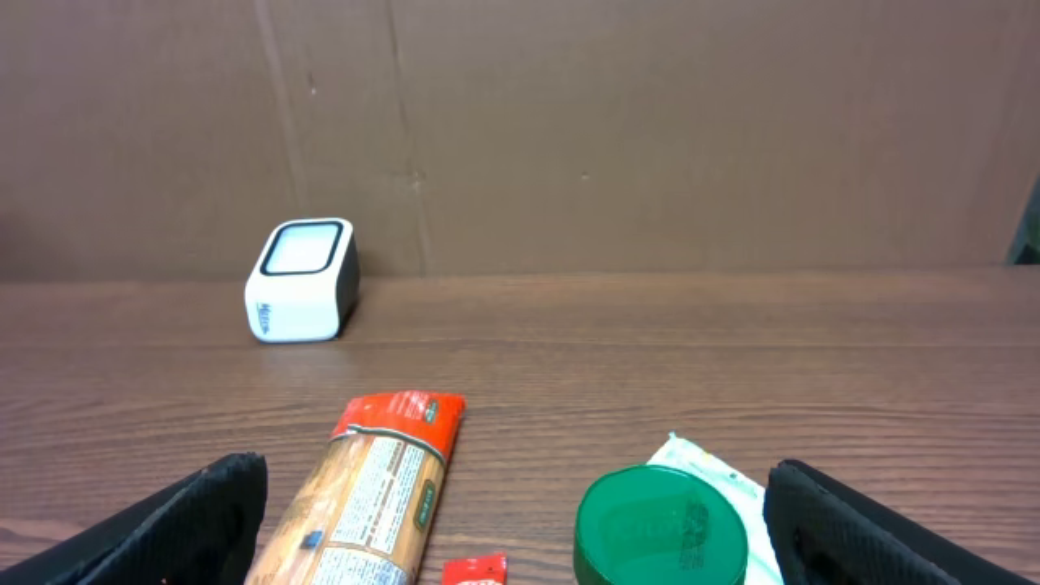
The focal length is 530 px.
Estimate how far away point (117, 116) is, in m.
0.617
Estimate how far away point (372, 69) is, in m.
0.564
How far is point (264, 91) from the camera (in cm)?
58.5
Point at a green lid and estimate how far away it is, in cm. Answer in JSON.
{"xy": [658, 527], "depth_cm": 19.7}
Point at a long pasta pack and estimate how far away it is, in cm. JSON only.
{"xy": [351, 533], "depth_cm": 26.5}
